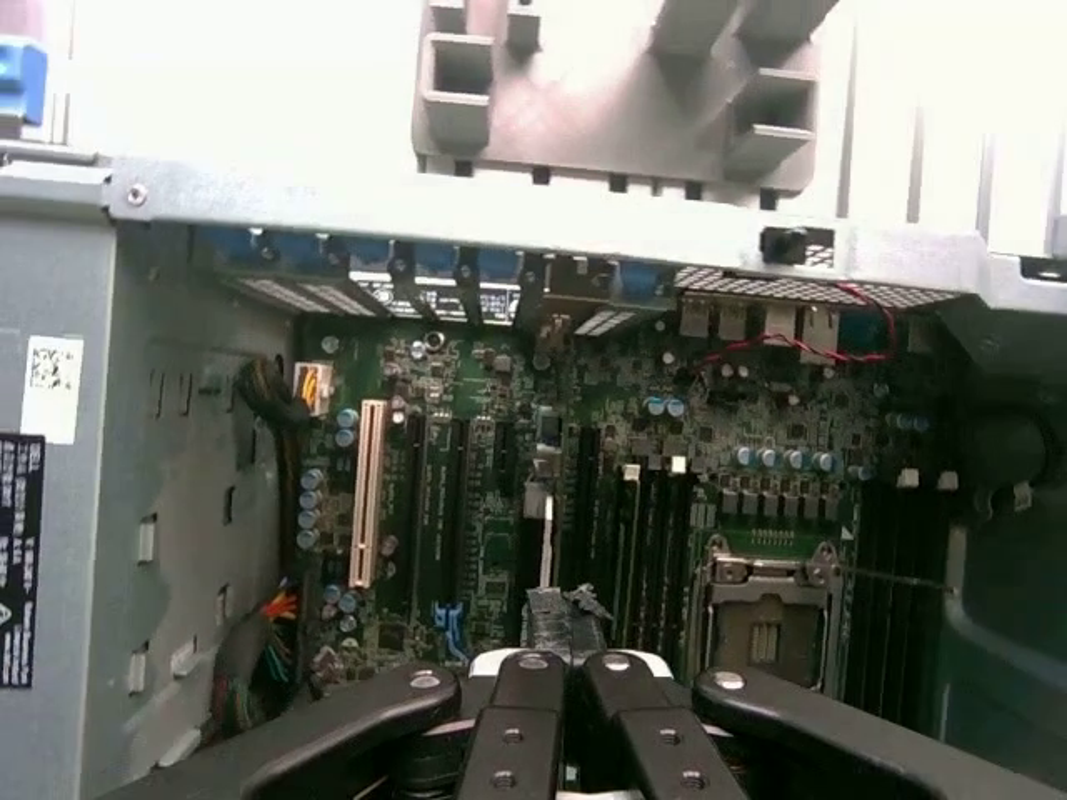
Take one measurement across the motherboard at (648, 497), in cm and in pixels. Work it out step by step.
Physical span ≈ 27.2 cm
Edge pixels: (300, 492), (860, 501)
Span in pixels = √((860 - 300)² + (501 - 492)²) = 560 px
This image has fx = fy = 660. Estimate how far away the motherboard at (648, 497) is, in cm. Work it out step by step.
Distance from the camera = focal length · physical span / span in pixels = 660 · 27.2 / 560 = 32.1 cm
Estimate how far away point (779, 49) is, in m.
0.34
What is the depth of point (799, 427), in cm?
32.2
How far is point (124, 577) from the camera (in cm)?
18.0
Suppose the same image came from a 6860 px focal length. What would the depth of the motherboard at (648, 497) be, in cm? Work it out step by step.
Distance from the camera = focal length · physical span / span in pixels = 6860 · 27.2 / 560 = 333.2 cm
